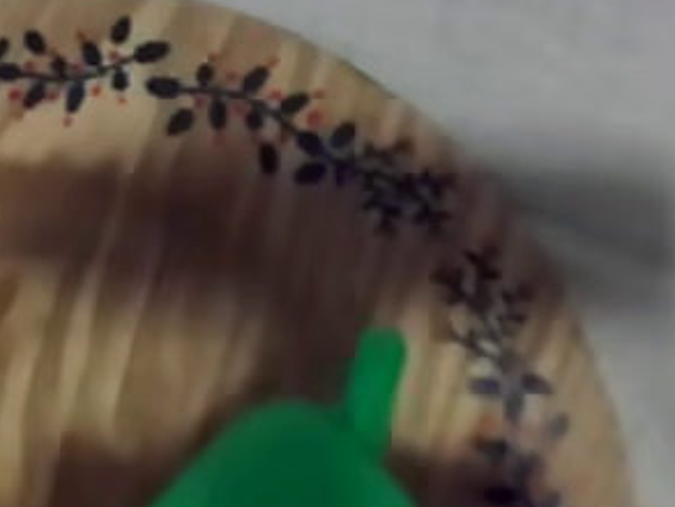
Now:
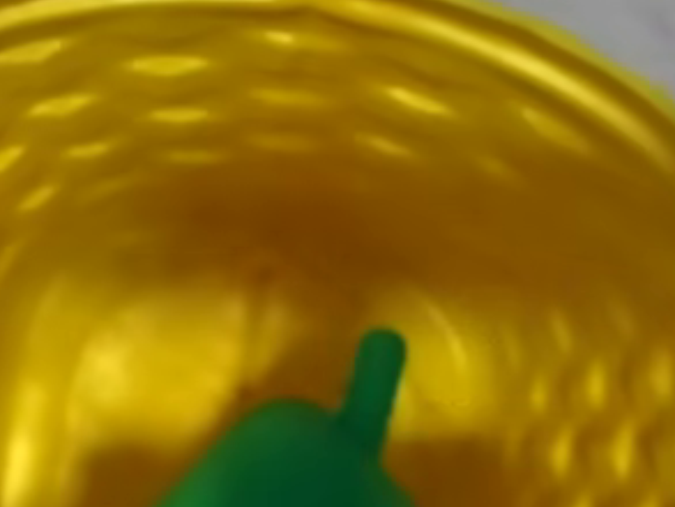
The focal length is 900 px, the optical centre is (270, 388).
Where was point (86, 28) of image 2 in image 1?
out of view
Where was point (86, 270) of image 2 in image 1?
out of view
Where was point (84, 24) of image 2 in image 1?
out of view
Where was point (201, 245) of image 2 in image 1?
out of view
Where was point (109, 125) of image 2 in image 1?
out of view
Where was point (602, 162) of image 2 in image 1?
out of view
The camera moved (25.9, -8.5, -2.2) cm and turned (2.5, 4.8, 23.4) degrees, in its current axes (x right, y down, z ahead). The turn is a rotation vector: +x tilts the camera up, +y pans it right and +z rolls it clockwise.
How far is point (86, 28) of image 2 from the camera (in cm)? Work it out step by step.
In image 1: out of view, so can't triangulate
Depth by eye ≈ 15.3 cm
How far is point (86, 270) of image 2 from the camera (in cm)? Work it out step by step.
In image 1: out of view, so can't triangulate
Depth by eye ≈ 23.0 cm
